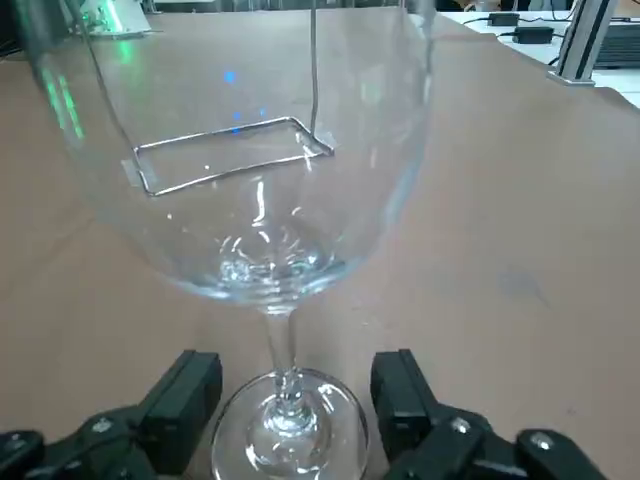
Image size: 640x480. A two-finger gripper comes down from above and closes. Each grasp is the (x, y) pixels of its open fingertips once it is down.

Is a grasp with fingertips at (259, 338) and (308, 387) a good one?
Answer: No

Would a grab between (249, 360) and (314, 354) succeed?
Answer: Yes

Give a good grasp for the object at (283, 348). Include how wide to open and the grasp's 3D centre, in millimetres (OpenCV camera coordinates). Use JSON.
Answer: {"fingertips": [[250, 367], [316, 355]], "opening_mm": 35, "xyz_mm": [-20, 61, 200]}

